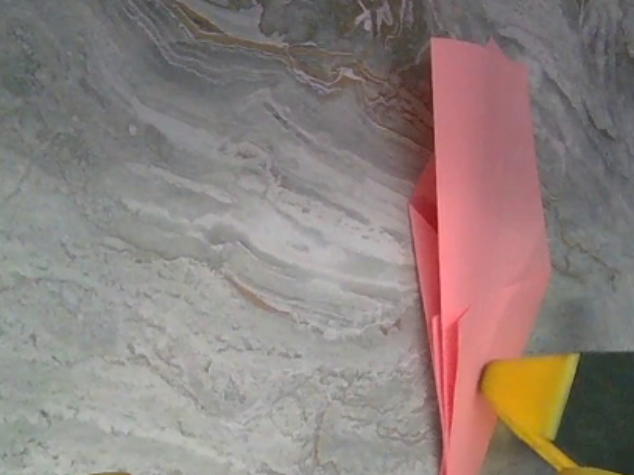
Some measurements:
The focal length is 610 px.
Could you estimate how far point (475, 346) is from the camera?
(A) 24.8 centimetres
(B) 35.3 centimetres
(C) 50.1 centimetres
(A)
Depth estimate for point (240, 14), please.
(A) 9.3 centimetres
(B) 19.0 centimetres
(B)
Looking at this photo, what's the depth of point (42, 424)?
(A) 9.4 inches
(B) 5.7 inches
(B)
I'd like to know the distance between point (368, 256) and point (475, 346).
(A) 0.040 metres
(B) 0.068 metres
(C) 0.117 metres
(B)
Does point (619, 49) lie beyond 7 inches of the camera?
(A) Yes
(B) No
(A)
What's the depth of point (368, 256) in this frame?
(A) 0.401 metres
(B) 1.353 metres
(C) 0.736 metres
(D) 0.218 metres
(D)
